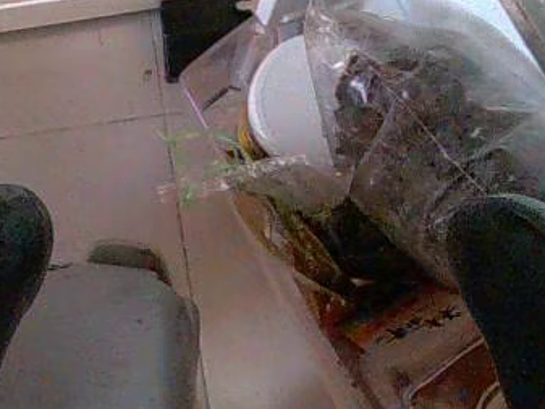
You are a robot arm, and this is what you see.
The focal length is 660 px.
- Check: the spot at 144,138 nearer than 30 centimetres to camera?
= Nope
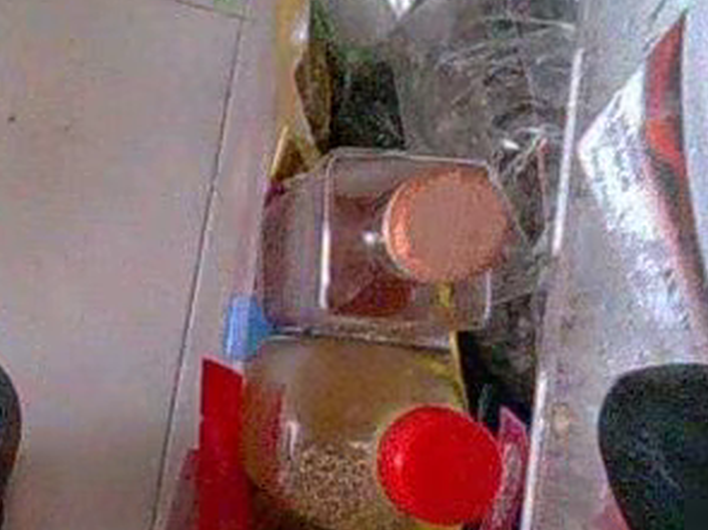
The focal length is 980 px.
- Check: the spot at 651,483 nearer than 5 centimetres to camera?
= Nope
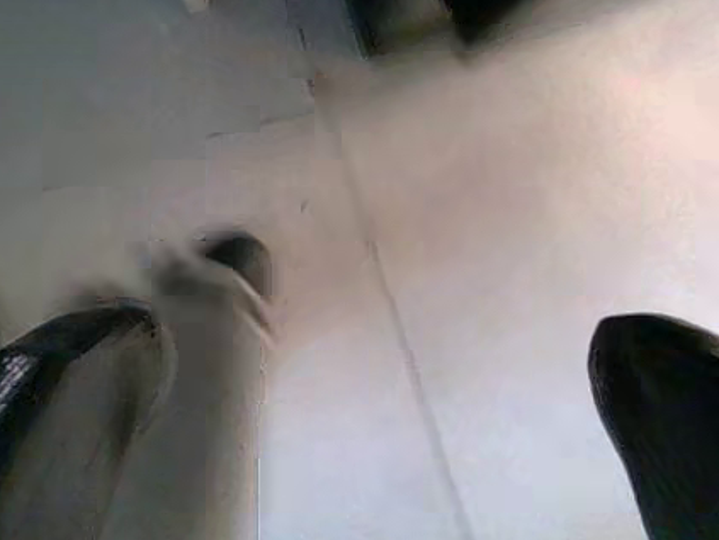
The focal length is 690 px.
- Check: the spot at 509,194 nearer than 50 centimetres to camera?
= Nope
